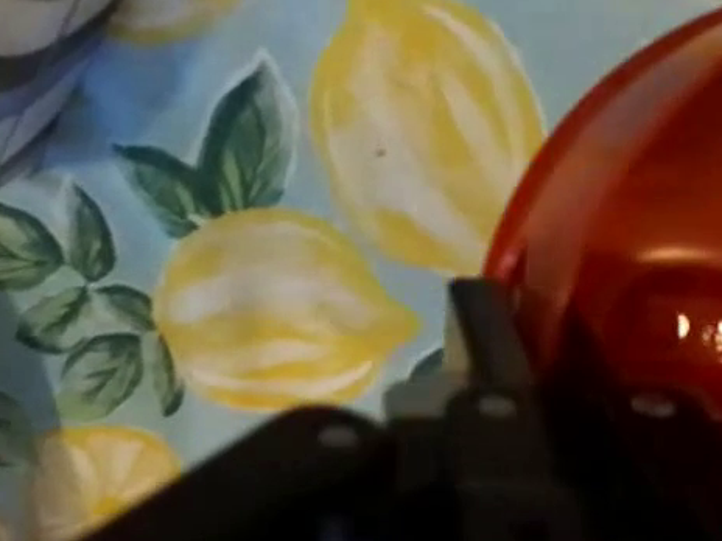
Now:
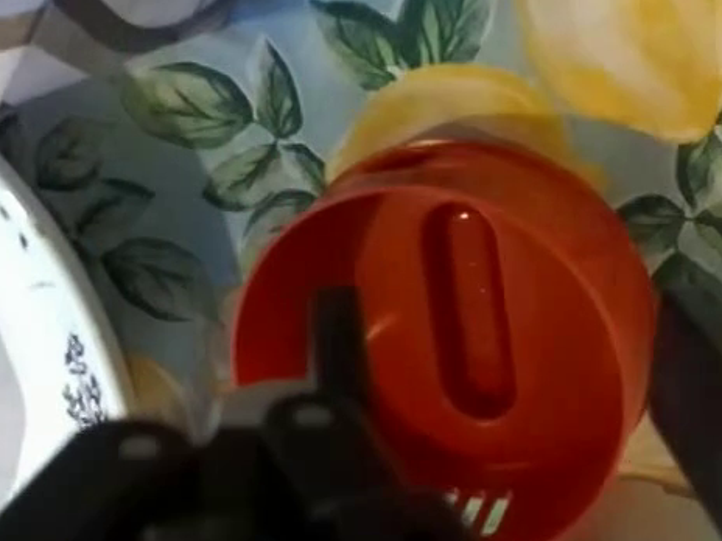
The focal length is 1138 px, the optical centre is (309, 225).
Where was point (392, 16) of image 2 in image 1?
[191, 162]
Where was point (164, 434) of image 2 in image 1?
on the gripper
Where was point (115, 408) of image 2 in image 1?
out of view
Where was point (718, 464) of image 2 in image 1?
on the gripper
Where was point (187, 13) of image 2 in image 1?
out of view
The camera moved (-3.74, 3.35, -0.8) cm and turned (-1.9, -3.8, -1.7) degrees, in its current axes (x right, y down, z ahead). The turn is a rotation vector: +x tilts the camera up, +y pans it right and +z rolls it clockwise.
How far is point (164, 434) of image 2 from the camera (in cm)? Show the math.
Match in image 1: it moves with the camera, so can't triangulate
Estimated depth ≈ 12.1 cm
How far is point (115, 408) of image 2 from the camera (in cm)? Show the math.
Match in image 1: out of view, so can't triangulate
Estimated depth ≈ 36.3 cm
